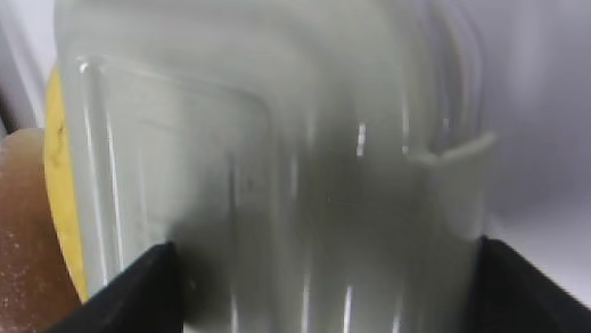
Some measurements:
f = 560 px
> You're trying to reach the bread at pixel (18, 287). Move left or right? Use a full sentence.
To reach the bread at pixel (18, 287), the hand has to go left.
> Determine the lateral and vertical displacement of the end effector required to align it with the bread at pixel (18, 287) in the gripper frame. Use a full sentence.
In the gripper's frame, pointing the fingers straight at the bread at pixel (18, 287) calls for a shift of 4.5 in left and 2.3 in down.
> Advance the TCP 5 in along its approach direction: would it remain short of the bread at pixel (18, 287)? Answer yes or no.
No.
